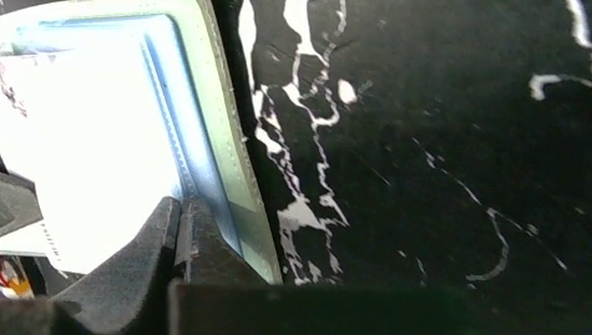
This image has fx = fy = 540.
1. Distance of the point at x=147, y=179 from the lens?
14.8 centimetres
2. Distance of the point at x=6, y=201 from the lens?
17.0 centimetres
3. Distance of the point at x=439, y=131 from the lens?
10.2 centimetres
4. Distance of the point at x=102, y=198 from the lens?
15.9 centimetres
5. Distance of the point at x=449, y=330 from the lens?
3.4 centimetres
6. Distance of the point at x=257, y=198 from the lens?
14.1 centimetres
